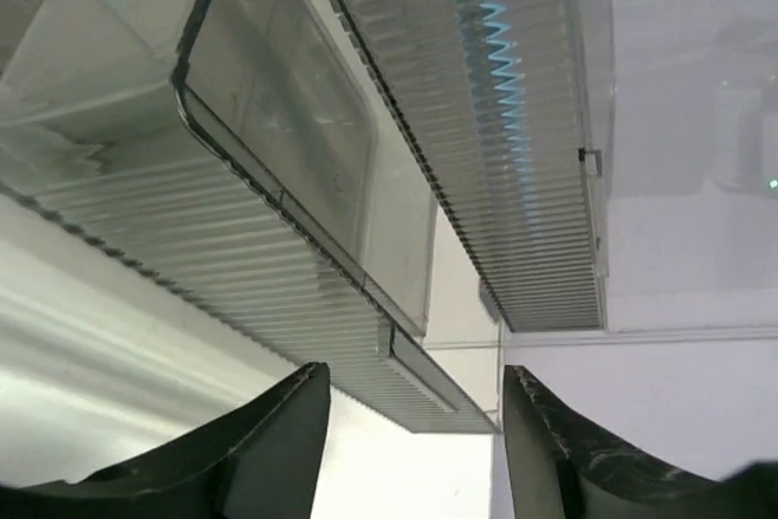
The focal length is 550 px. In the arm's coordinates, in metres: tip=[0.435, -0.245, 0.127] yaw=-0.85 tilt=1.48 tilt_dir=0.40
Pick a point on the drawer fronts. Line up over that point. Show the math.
Drawer fronts: at (418, 379)
Where the gripper would land: (93, 396)
Offset right in the image ≈ 0.034 m
Offset up in the image ≈ 0.008 m
Image right, in the arm's axes = (cos(yaw), sin(yaw)) = (cos(-0.85), sin(-0.85)) = (0.660, -0.751)
Image up, in the arm's axes = (-sin(yaw), cos(yaw)) = (0.751, 0.660)
Move = offset right × image right + offset up × image up = 0.034 × (0.660, -0.751) + 0.008 × (0.751, 0.660) = (0.028, -0.020) m
New position = tip + move = (0.435, -0.245) + (0.028, -0.020) = (0.463, -0.265) m
Length of the move = √(0.028² + (-0.020)²) = 0.034 m
Lined up before the move (within 0.02 m)? 0.034 ≥ 0.02, so no
